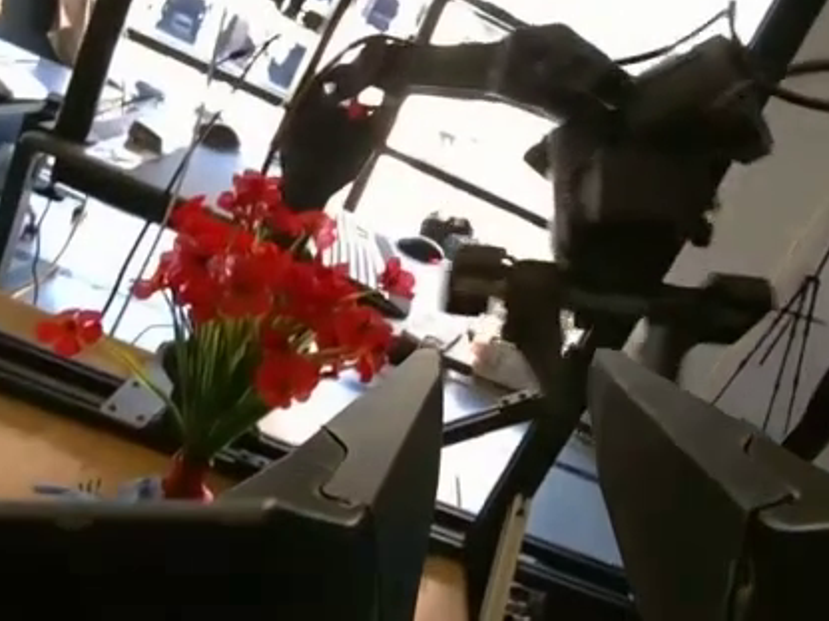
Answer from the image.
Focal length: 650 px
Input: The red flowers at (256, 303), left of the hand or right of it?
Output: left
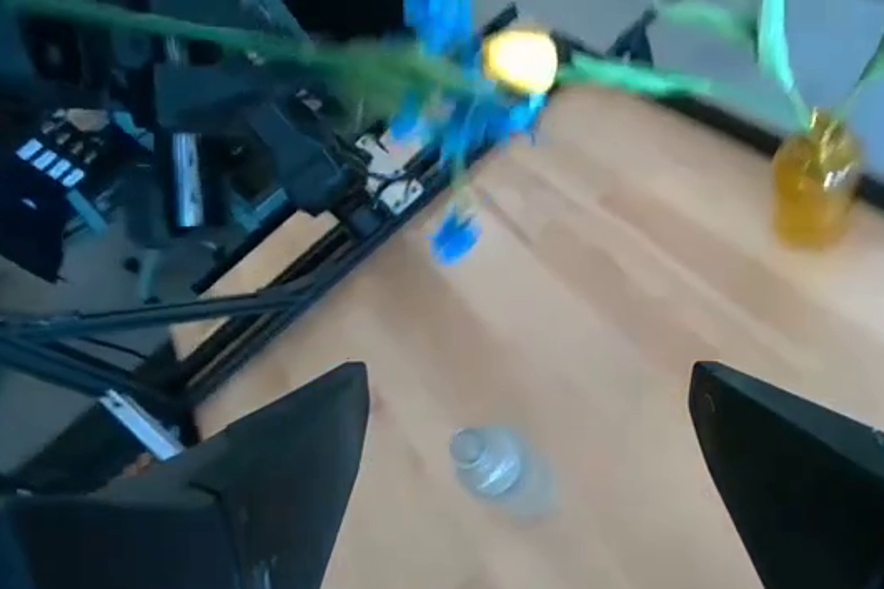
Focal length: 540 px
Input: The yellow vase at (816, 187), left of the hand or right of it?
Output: right
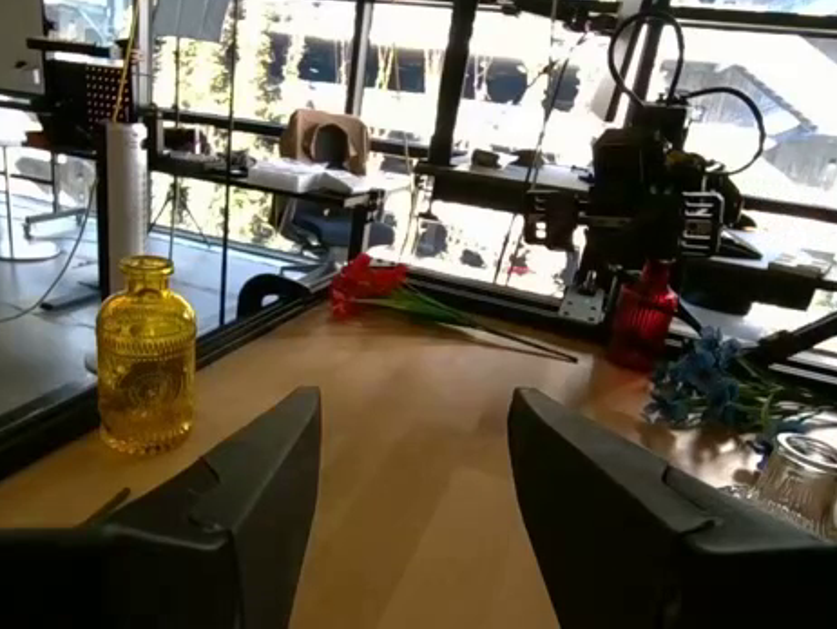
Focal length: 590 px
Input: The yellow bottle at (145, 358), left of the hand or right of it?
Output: left
